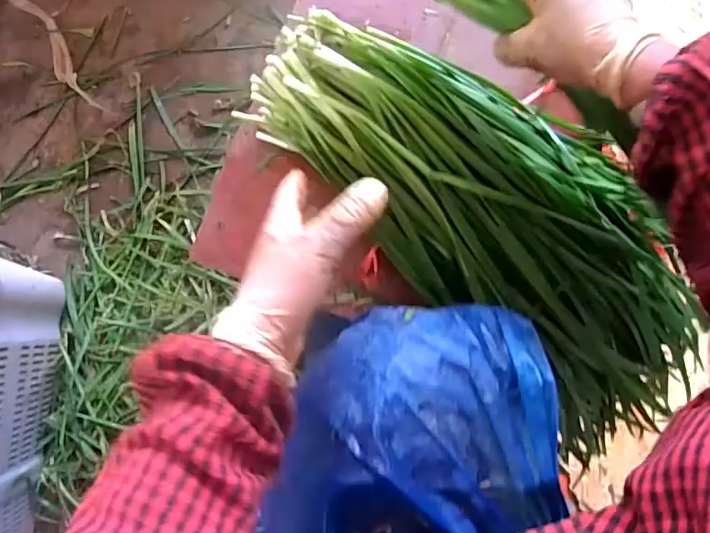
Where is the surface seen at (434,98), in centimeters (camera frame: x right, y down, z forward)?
(6.0, -12.4, 40.2)

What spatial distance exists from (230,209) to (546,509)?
359 mm

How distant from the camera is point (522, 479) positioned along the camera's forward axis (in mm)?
336

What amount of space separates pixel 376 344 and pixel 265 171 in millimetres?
210

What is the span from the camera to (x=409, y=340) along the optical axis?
1.180 ft

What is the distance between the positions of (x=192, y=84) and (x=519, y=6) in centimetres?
64.3

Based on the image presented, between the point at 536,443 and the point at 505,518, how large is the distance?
56 millimetres

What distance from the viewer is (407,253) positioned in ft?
1.49

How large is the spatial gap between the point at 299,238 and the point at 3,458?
1.903 ft

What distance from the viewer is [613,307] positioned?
442mm

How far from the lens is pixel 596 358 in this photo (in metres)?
0.45

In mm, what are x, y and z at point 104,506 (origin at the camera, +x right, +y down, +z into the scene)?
(-133, 126, 260)

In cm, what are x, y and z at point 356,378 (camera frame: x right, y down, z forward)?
(0.1, 7.1, 35.5)

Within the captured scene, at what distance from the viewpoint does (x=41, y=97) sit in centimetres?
83.6

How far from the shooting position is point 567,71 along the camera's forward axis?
0.29 metres

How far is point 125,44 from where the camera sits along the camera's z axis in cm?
85.9

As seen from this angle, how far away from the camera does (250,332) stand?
0.997ft

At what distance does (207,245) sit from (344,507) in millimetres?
272
